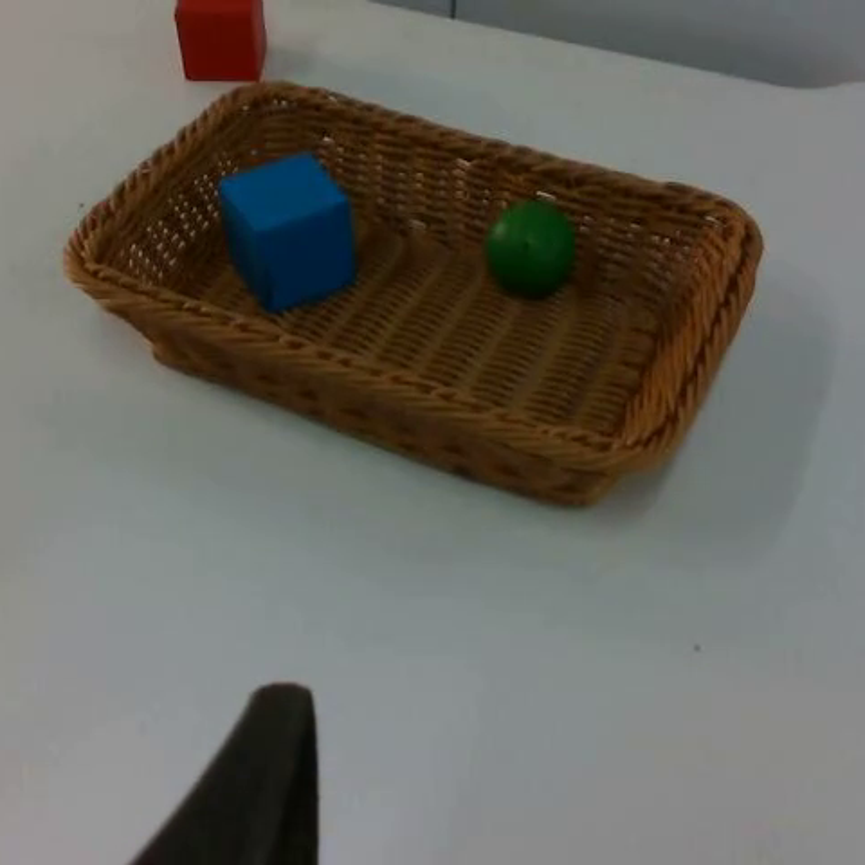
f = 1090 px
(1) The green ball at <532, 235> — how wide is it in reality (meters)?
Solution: 0.044 metres.
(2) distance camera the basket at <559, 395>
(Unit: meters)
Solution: 0.505 metres.
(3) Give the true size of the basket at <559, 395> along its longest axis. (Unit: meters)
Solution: 0.293 metres.
